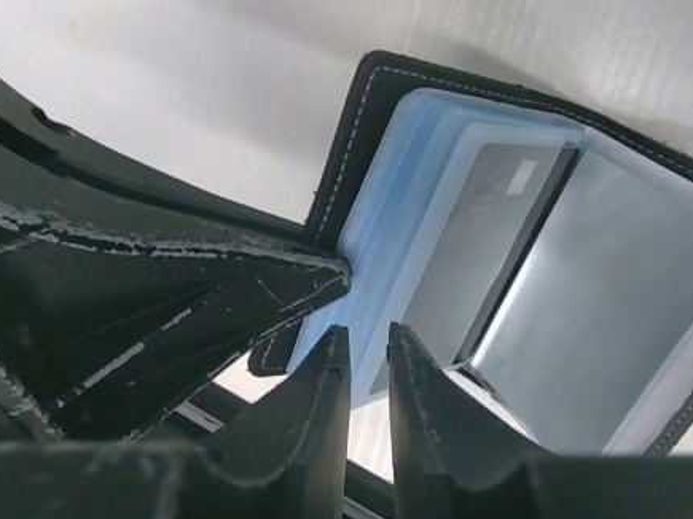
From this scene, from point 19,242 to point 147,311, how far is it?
1.46 inches

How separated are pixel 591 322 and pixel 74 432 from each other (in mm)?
155

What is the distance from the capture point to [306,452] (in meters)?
0.075

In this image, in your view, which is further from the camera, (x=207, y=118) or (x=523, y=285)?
(x=207, y=118)

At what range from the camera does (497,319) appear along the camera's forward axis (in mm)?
227

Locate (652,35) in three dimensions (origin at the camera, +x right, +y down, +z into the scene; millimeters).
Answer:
(93, -68, 185)

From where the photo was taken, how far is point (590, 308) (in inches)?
7.96

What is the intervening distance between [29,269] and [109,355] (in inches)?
1.21

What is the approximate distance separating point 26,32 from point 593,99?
0.849 feet

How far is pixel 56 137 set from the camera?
0.401 feet

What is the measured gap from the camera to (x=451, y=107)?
0.502 feet

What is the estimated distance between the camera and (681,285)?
0.603 ft

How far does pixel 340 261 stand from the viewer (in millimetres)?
173

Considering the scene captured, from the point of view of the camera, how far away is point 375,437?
0.270m

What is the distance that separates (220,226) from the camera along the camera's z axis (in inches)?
5.78

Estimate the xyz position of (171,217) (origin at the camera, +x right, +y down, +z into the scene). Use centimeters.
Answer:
(-3.8, -0.9, 13.6)

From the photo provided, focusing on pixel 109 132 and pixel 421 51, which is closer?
pixel 421 51

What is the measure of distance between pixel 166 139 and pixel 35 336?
0.167m

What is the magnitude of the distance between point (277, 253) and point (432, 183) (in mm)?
44

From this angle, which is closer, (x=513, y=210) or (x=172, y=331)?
(x=172, y=331)

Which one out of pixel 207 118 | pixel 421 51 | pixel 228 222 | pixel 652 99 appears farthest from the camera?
pixel 207 118

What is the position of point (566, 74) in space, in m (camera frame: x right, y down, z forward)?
(0.071, -0.060, 0.199)

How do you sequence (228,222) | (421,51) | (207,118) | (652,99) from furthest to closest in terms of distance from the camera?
(207,118) > (421,51) > (652,99) > (228,222)
